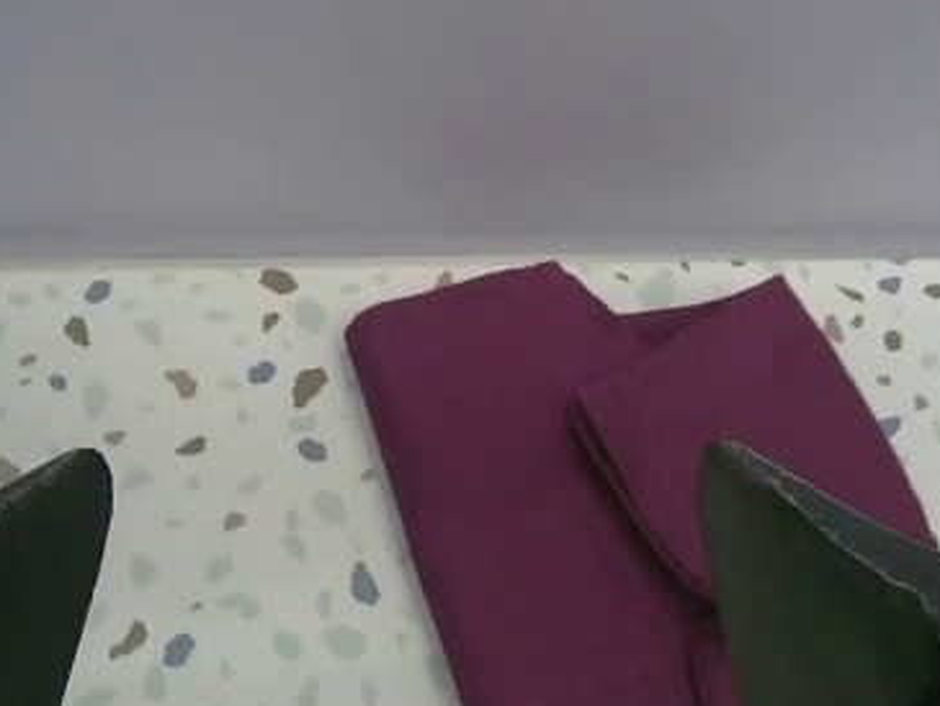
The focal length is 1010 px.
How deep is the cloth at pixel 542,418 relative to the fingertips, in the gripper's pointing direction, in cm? 21.8 cm
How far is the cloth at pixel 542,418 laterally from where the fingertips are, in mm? right by 52 mm
